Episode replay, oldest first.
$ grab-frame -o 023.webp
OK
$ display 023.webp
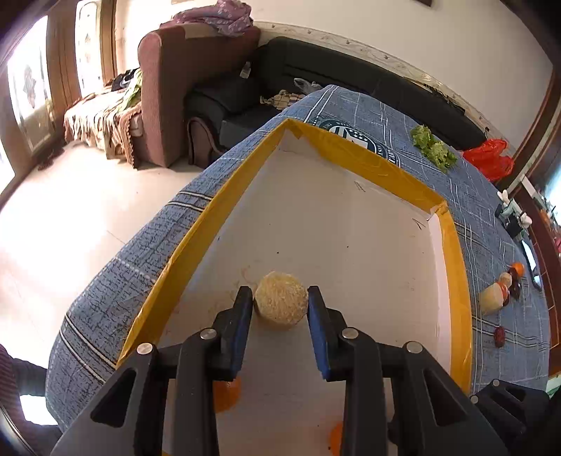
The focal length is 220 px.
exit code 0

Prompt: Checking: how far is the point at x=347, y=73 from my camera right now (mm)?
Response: From the lens, the point at x=347, y=73 is about 1056 mm away.

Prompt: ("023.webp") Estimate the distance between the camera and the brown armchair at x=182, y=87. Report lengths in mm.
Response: Seen from the camera, the brown armchair at x=182, y=87 lies at a depth of 888 mm.

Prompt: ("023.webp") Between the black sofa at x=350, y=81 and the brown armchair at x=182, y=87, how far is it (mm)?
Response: A string stretched from the brown armchair at x=182, y=87 to the black sofa at x=350, y=81 would measure 1029 mm.

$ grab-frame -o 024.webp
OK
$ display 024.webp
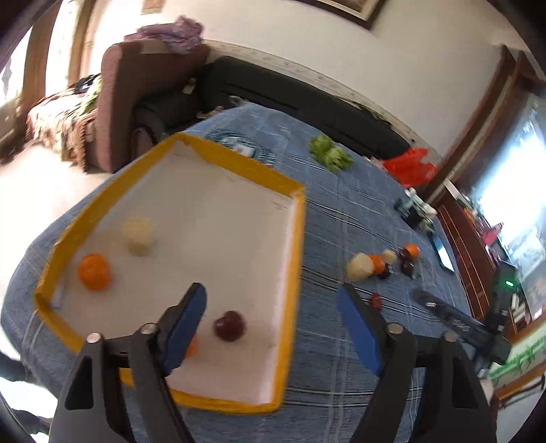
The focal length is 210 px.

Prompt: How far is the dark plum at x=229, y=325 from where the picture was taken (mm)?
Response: The range from the camera to the dark plum at x=229, y=325 is 167 mm.

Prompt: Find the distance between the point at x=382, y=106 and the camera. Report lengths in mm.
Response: The distance from the camera to the point at x=382, y=106 comes out to 1361 mm.

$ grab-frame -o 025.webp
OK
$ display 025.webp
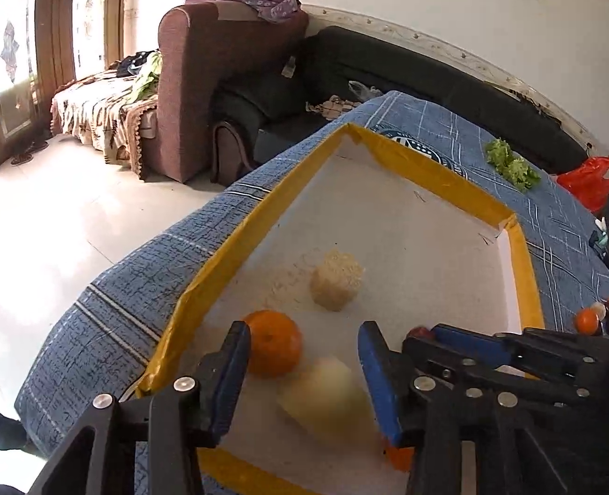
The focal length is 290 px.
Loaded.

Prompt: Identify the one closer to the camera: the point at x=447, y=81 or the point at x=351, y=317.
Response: The point at x=447, y=81 and the point at x=351, y=317 differ in depth, and the closer of them is the point at x=351, y=317.

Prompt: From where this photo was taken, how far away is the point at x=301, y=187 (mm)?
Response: The point at x=301, y=187 is at a depth of 240 mm.

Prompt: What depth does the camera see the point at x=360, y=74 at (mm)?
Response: The distance between the lens and the point at x=360, y=74 is 1327 mm.

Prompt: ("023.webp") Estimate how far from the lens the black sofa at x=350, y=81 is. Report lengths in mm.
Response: Along the camera's viewing axis, the black sofa at x=350, y=81 is 1079 mm out.

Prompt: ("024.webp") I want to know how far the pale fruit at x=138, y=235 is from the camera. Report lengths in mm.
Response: Along the camera's viewing axis, the pale fruit at x=138, y=235 is 172 mm out.

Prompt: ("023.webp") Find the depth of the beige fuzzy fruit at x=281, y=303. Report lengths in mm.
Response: Relative to the camera, the beige fuzzy fruit at x=281, y=303 sits at a depth of 102 mm.

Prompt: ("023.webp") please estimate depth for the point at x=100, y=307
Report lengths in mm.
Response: Measured from the camera, the point at x=100, y=307 is 104 mm away.

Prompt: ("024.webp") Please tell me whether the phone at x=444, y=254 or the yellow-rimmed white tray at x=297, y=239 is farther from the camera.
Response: As for the phone at x=444, y=254 and the yellow-rimmed white tray at x=297, y=239, the farther away is the phone.

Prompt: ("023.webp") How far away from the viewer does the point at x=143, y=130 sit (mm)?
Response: The depth of the point at x=143, y=130 is 1013 mm.

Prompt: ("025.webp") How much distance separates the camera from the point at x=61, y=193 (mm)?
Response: The point at x=61, y=193 sits 1236 mm from the camera.

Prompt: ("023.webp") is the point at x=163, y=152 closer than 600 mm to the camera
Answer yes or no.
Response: No

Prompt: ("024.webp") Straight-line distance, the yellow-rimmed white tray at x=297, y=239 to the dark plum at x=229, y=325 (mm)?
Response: Taking depth into account, the yellow-rimmed white tray at x=297, y=239 and the dark plum at x=229, y=325 are 135 mm apart.

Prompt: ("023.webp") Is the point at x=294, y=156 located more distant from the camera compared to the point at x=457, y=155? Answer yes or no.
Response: No

